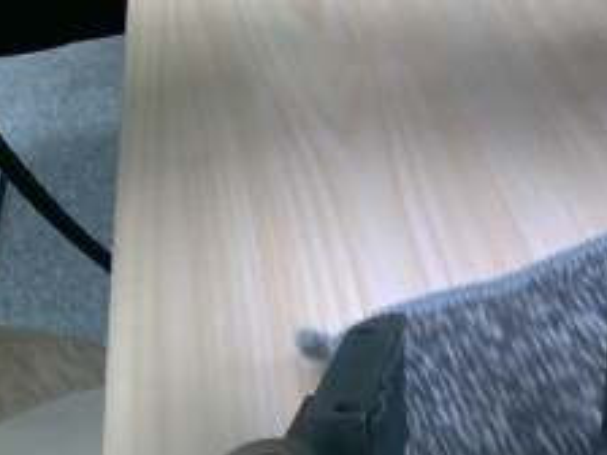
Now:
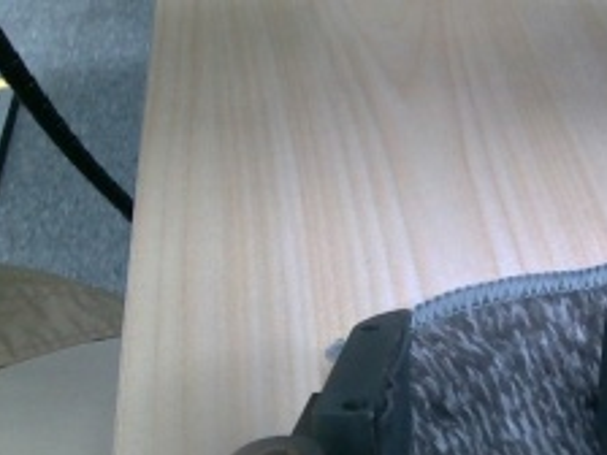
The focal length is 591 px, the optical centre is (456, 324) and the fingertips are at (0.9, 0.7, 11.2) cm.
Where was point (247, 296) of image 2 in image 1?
[213, 326]
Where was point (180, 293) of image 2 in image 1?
[155, 330]
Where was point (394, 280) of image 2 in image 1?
[339, 302]
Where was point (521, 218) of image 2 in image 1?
[448, 238]
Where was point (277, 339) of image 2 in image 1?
[240, 361]
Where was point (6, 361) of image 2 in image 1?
out of view
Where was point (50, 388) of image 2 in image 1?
[40, 436]
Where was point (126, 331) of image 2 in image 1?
[109, 366]
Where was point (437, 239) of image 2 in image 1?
[375, 264]
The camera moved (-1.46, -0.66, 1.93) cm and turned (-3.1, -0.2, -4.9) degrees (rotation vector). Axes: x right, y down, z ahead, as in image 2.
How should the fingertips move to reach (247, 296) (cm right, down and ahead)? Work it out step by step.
In image 1: (213, 326)
Lens distortion: small
Without the rotation = (213, 326) rotated by (3.1, 0.2, 4.9) degrees = (217, 273)
Parallax in x = 217 - 247 = -30 px
Pixels from centre = 217 - 456 = -239 px
Depth = (focal length × move right - pixels from centre × move ahead) / parallax = (591 × (-1.46) - (-239) × 1.93) / (-30) = (-862.86 - (-461.27)) / (-30) = -401.59 / (-30) = 13.4 cm
Right of the camera = (x - centre x) × depth / focal length = (247 - 456) × 13.4 / 591 = -4.7 cm
Down from the camera = (y - centre y) × depth / focal length = (296 - 324) × 13.4 / 591 = -0.6 cm
Offset = (right, down, depth) - fingertips = (-4.7, -0.6, 13.4) - (0.9, 0.7, 11.2) = (-5.6, -1.3, 2.2) cm
Between the fingers? no
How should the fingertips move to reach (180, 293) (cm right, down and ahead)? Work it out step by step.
In image 1: (155, 330)
Lens distortion: small
Without the rotation = (155, 330) rotated by (3.1, 0.2, 4.9) degrees = (159, 272)
Parallax in x = 159 - 180 = -21 px
Pixels from centre = 159 - 456 = -297 px
Depth = (focal length × move right - pixels from centre × move ahead) / parallax = (591 × (-1.46) - (-297) × 1.93) / (-21) = (-862.86 - (-573.21)) / (-21) = -289.65 / (-21) = 13.8 cm
Right of the camera = (x - centre x) × depth / focal length = (180 - 456) × 13.8 / 591 = -6.4 cm
Down from the camera = (y - centre y) × depth / focal length = (293 - 324) × 13.8 / 591 = -0.7 cm
Offset = (right, down, depth) - fingertips = (-6.4, -0.7, 13.8) - (0.9, 0.7, 11.2) = (-7.3, -1.4, 2.6) cm
Between the fingers? no
